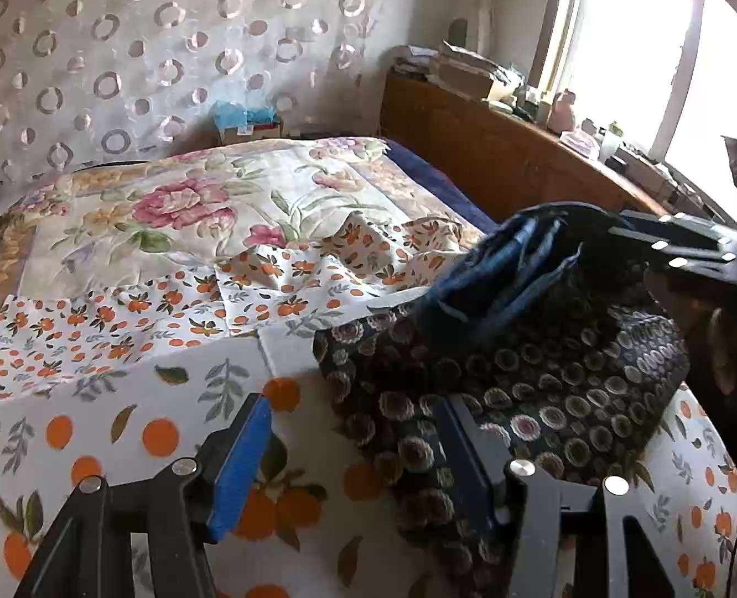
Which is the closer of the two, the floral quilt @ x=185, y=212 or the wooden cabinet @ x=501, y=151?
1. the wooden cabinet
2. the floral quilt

2

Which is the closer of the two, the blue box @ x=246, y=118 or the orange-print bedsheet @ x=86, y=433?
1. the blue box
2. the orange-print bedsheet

2

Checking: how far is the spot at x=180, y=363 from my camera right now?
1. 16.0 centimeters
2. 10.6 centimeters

1

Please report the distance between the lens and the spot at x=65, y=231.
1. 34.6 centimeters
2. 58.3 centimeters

2

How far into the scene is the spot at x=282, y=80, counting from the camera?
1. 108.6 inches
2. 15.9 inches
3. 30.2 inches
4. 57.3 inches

4

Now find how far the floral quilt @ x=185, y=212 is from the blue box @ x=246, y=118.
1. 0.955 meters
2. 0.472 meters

1

